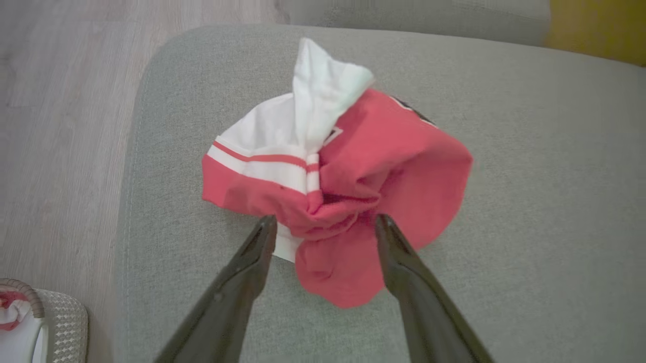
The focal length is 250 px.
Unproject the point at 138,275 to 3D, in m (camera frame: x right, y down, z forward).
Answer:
(-0.161, 0.080, 0.218)

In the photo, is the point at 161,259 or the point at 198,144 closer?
the point at 161,259

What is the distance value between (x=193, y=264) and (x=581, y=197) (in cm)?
51.5

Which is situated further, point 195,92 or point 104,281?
point 104,281

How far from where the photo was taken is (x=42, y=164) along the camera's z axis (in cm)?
54.6

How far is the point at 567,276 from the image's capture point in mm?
305

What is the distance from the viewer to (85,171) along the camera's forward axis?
1.843 feet

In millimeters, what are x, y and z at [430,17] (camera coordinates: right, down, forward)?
(225, -349, 524)

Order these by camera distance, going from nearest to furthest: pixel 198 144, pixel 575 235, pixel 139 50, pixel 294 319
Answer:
1. pixel 294 319
2. pixel 198 144
3. pixel 575 235
4. pixel 139 50

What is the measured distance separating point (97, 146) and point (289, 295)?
2.141ft

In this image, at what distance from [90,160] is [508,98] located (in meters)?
0.850

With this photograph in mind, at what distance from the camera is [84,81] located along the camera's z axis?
65.1 centimetres

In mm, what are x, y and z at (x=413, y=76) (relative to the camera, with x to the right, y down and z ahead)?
(132, -155, 368)

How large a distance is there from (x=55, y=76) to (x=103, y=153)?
28.9 cm

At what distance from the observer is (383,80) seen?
352 mm

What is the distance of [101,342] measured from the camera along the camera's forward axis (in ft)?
1.453

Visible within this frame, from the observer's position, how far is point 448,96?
36.9 centimetres

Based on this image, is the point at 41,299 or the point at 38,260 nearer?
the point at 41,299

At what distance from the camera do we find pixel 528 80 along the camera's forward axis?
0.385 m

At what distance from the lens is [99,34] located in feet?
2.379

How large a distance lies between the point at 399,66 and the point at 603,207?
14.58 inches

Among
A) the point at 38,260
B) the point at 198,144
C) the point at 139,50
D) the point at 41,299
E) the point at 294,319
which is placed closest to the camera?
the point at 294,319

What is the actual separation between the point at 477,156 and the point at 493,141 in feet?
0.138
